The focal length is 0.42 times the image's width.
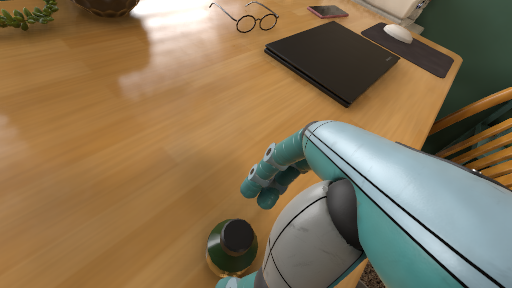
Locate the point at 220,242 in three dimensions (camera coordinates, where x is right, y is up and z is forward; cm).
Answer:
(-2.9, -8.1, 18.4)

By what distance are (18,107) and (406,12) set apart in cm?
111.1

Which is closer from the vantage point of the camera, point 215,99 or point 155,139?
point 155,139

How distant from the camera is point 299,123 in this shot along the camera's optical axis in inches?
14.73

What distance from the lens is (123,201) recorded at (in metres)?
0.236

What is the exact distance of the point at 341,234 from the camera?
81 millimetres

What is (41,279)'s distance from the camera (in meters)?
0.184

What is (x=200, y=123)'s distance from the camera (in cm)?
32.7

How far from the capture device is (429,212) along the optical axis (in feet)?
0.186

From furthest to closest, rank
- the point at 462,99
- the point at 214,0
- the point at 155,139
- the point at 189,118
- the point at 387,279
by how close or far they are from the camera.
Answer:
the point at 462,99, the point at 214,0, the point at 189,118, the point at 155,139, the point at 387,279

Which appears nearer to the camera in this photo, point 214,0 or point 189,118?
point 189,118

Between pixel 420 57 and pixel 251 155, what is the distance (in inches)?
26.69

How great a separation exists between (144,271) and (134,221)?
0.162 feet

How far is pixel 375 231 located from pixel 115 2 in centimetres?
53.8

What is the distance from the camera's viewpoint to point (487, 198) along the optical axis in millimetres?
55

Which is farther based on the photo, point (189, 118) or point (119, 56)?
point (119, 56)

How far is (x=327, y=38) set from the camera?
57.1 centimetres

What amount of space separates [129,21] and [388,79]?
59.3 centimetres

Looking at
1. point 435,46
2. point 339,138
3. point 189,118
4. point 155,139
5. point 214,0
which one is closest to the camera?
point 339,138

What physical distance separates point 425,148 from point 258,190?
1552 mm

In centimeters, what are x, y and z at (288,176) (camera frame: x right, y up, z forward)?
(3.0, -3.0, 21.0)

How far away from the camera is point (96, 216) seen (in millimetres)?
222

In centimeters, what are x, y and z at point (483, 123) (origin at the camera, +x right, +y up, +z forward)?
(112.0, 10.1, 110.3)
